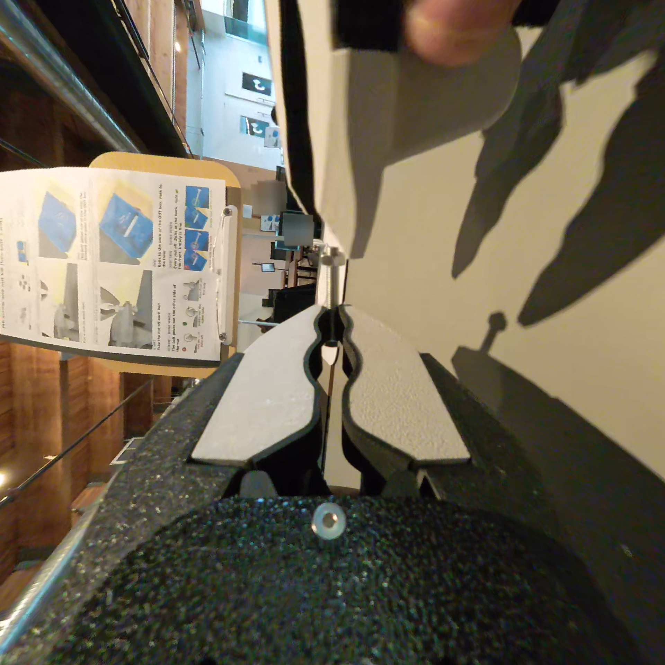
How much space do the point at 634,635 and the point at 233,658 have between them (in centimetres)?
12.2

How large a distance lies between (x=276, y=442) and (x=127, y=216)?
1.669 ft

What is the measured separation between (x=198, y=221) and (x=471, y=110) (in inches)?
17.40

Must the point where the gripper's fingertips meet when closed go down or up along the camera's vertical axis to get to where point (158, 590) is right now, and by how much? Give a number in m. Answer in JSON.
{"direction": "down", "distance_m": 0.048}

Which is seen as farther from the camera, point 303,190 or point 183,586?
point 303,190

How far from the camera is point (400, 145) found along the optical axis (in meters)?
0.077

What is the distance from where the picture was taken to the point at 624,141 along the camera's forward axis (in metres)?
0.091

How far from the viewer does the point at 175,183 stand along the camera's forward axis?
0.421m

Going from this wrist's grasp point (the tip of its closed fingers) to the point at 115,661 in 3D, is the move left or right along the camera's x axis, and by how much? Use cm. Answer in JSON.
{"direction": "left", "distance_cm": 2.8}

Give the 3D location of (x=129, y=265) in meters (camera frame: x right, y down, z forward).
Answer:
(-0.317, -0.104, 0.435)

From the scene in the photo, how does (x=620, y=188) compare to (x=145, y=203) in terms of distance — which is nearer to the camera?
(x=620, y=188)

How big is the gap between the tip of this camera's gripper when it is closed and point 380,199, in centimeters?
18.8

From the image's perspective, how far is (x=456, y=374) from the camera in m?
0.160

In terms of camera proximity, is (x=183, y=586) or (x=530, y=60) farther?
(x=530, y=60)

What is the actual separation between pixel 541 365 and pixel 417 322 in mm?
94

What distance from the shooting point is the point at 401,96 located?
7.1 cm

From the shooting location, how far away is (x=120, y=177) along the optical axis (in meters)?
0.418

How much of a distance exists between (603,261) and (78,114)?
141.86 inches

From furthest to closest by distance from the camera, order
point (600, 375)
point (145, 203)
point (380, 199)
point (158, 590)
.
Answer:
point (145, 203) > point (380, 199) > point (600, 375) > point (158, 590)

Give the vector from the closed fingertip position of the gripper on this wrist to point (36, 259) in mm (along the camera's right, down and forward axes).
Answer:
(-490, -111, 319)

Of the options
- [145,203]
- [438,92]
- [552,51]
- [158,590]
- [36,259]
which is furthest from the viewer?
[36,259]

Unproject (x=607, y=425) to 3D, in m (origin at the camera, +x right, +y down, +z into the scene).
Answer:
(0.090, 0.031, 0.092)

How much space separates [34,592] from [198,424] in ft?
11.668

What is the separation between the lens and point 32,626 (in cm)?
188.9

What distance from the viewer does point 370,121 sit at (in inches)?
2.66

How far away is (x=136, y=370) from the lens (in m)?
0.464

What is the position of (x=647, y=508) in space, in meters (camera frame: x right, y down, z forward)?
(0.092, 0.051, 0.082)
